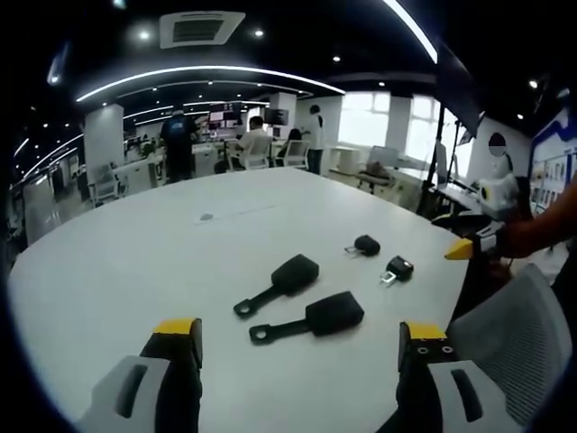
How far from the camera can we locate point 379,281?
13.38 inches

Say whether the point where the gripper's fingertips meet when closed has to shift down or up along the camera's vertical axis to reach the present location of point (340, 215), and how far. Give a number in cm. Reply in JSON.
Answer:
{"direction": "up", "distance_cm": 11.8}

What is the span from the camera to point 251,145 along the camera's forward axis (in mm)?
2713

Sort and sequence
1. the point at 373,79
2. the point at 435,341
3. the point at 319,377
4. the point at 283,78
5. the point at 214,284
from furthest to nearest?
the point at 283,78, the point at 373,79, the point at 214,284, the point at 319,377, the point at 435,341

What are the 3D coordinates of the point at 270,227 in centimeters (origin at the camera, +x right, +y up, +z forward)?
(-6.9, 1.5, 50.7)

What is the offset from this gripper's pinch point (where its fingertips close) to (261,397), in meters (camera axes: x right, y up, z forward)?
(-0.043, -0.124, 0.038)

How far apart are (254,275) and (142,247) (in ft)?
1.055

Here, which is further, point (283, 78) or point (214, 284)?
point (283, 78)

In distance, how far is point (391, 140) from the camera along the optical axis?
3.907 metres

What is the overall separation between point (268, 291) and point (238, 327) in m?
0.078

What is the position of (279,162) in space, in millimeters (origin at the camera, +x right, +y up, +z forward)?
(-331, 1294, 3343)

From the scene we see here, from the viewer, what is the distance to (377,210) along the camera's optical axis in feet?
2.252

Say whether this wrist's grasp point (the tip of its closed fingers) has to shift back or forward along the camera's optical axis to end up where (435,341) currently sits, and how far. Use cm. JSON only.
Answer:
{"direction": "back", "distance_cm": 4.7}

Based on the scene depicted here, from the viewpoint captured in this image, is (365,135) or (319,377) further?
(365,135)

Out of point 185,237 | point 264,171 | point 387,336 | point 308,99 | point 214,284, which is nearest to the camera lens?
point 387,336

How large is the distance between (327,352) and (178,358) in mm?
205

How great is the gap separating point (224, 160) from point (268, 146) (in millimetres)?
865

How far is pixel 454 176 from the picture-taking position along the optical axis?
1.385 metres

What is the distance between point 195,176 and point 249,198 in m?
2.852

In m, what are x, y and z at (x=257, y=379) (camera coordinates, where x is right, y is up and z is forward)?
(-0.046, -0.171, 0.174)

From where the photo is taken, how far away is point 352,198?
806 mm

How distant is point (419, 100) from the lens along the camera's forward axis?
9.761ft

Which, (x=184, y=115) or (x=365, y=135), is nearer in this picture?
(x=184, y=115)

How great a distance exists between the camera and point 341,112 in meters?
4.815

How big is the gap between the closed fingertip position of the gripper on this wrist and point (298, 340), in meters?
0.141

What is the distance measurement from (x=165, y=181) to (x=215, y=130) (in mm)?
1535

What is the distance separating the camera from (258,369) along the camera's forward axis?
0.186m
